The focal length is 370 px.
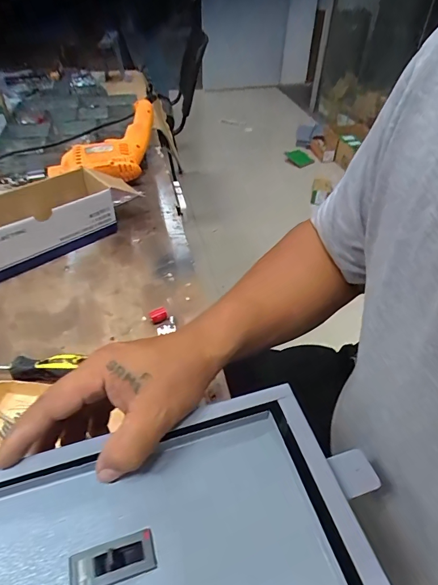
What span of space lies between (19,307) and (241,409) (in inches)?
14.52

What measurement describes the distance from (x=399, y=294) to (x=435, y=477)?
0.407 ft

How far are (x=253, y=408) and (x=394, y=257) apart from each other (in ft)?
0.50

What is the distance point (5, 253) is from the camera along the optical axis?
52.1 cm

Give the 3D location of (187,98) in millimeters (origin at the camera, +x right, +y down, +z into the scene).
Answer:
(-139, -853, 1651)

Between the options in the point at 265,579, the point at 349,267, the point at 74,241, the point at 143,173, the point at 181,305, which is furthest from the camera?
the point at 143,173

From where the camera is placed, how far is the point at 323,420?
49.0 cm

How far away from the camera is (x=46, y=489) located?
0.26m

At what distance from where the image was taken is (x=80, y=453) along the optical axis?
26.4cm

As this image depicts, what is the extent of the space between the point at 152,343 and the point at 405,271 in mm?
190

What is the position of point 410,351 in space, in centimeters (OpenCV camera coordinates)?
(13.1, 4.0, 25.6)

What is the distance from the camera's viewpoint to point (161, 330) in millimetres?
481

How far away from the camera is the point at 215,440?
0.29 meters

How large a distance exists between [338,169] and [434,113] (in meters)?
2.23

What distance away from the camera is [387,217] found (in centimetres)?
28.2

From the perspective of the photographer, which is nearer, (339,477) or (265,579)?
(265,579)

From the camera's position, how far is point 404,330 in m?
0.26

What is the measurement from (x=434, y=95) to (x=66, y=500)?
0.37 metres

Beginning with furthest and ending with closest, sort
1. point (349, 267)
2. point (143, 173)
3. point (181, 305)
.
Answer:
point (143, 173), point (181, 305), point (349, 267)

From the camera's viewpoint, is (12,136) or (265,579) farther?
(12,136)

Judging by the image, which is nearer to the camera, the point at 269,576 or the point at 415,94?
the point at 269,576

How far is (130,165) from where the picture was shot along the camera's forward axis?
718mm

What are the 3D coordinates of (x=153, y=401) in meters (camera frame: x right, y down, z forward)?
(-0.045, 0.075, 0.257)
